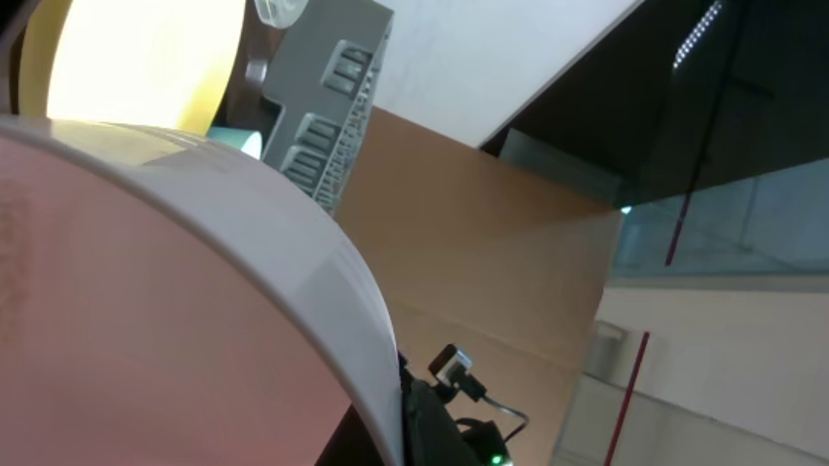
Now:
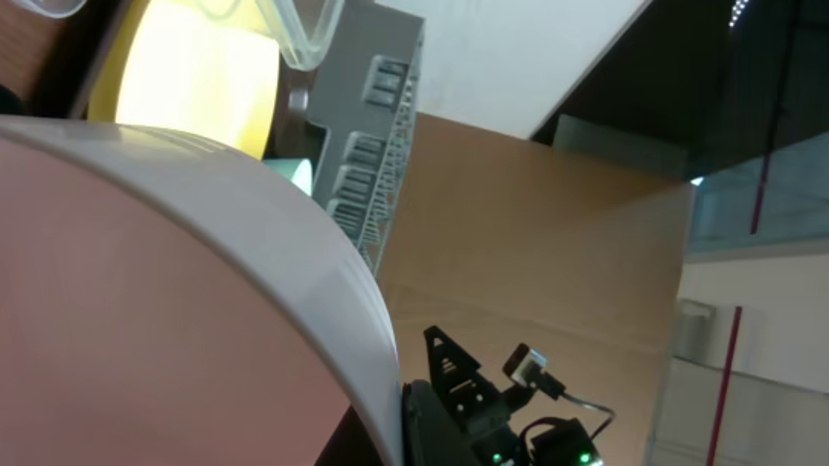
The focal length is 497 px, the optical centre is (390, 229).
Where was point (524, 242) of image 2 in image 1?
[462, 248]
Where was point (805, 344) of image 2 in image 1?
[699, 372]
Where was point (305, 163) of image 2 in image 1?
[255, 136]
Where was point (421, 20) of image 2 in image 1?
[390, 12]
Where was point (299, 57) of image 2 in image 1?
[273, 11]
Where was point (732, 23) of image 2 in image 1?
[676, 64]
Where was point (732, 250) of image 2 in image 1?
[648, 279]
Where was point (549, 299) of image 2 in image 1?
[478, 305]
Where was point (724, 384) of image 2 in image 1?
[625, 403]
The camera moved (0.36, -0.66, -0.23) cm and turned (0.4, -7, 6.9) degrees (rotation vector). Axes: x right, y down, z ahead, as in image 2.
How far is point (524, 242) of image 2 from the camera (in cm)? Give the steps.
Same point in image 1: (462, 248)
Lens distortion: small
With the camera's turn undone = (462, 248) rotated by (-0.4, 7, -6.9) degrees = (527, 239)
Shift in x = 527 − 524 = 3 px, too small to triangulate
Depth by eye ≈ 112.6 cm
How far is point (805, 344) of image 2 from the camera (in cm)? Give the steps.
Same point in image 1: (699, 372)
Lens distortion: small
With the camera's turn undone = (699, 372) rotated by (-0.4, 7, -6.9) degrees = (809, 344)
Shift in x = 809 − 805 = 4 px, too small to triangulate
Depth by eye ≈ 217.2 cm
